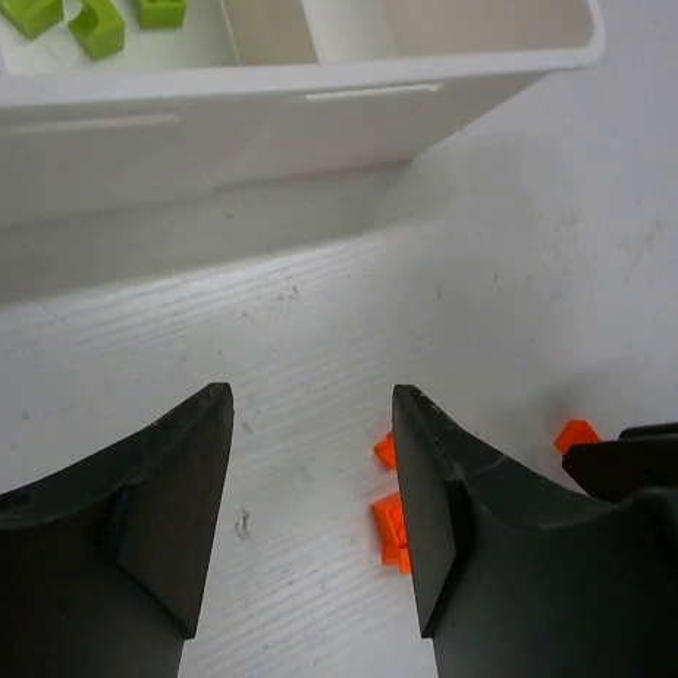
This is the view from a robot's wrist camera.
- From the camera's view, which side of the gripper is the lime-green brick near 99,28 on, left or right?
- left
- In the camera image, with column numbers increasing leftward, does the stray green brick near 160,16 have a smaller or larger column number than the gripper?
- larger
